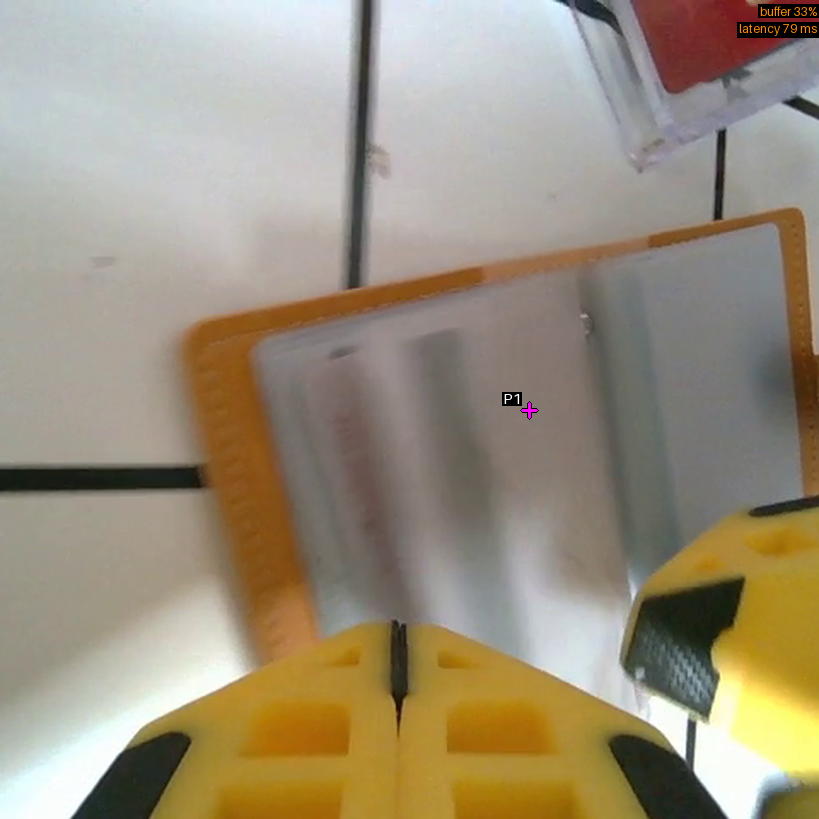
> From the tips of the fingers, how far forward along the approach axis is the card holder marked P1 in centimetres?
5.5 cm
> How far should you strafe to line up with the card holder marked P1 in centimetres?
right by 2.7 cm
